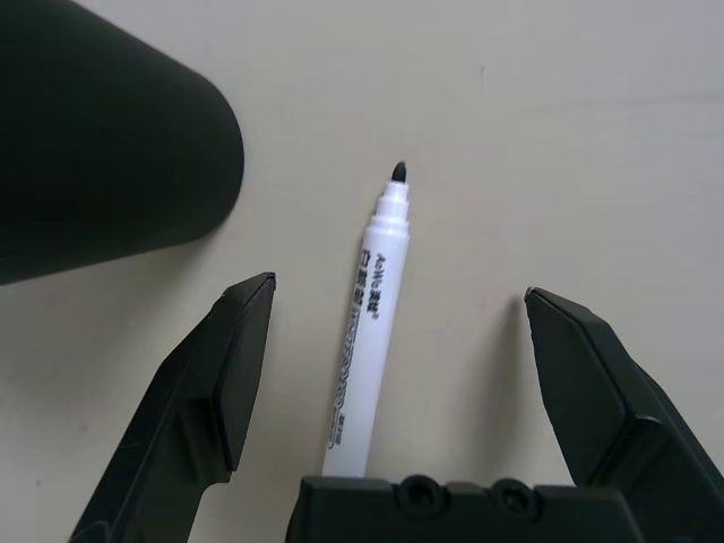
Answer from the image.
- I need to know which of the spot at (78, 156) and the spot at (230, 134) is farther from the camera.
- The spot at (230, 134)
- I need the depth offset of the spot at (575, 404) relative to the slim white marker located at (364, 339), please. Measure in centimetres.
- Approximately -4.7 cm
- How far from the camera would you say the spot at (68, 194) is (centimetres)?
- Approximately 8.6 cm
